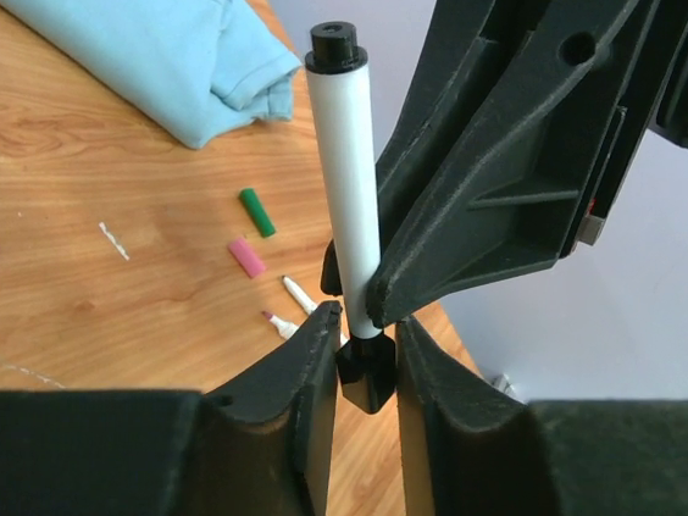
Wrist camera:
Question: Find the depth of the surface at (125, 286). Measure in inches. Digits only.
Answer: 10.8

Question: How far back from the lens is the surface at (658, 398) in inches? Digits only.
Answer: 22.1

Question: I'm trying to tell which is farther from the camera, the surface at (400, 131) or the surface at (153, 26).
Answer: surface at (153, 26)

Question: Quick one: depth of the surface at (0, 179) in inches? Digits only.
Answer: 9.9

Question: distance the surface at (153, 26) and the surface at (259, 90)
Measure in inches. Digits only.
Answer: 4.0

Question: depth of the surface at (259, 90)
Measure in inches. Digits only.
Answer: 17.2

